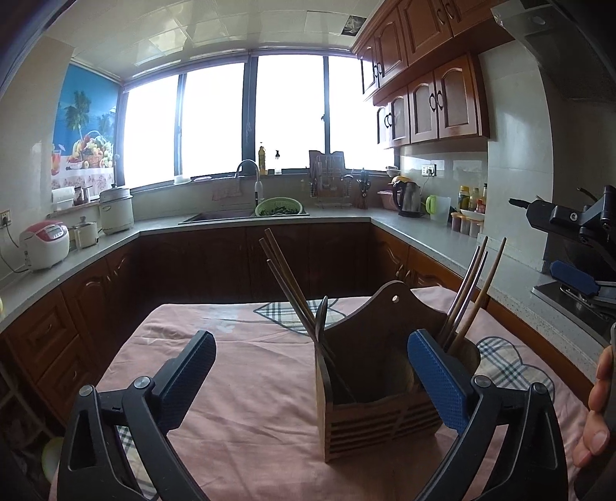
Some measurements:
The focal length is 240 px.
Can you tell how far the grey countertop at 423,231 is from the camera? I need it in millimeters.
1087

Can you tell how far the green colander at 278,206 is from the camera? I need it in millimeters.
1615

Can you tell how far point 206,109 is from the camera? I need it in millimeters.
1641

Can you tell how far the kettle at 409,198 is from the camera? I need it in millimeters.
1530

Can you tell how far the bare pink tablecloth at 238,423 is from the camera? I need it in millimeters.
233

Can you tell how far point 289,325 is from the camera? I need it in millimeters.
440

